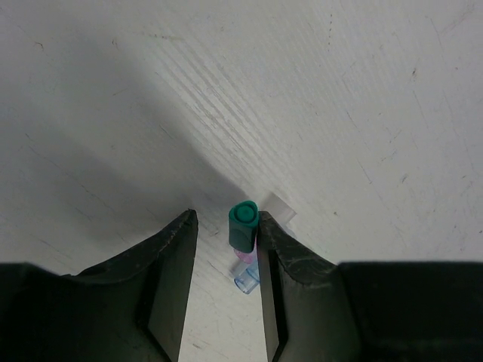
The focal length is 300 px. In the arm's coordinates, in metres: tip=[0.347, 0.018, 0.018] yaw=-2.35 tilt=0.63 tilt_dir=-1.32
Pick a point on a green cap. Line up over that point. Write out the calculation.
Green cap: pixel (243, 222)
Spot straight below the gripper: (225, 217)
Offset right in the picture ≈ 0.004 m
Offset up in the picture ≈ 0.004 m
Picture right, in the arm's axes = (cos(yaw), sin(yaw)) = (cos(-2.35), sin(-2.35)) = (-0.703, -0.711)
Picture up, in the arm's axes = (-sin(yaw), cos(yaw)) = (0.711, -0.703)
Move = offset right * picture right + offset up * picture up = 0.004 * (-0.703, -0.711) + 0.004 * (0.711, -0.703) = (0.000, -0.006) m
Target = tip + move = (0.347, 0.018) + (0.000, -0.006) = (0.347, 0.012) m
Length of the move = sqrt(0.000^2 + (-0.006)^2) = 0.006 m
Lined up already (within 0.02 m)? 0.006 < 0.02, so yes
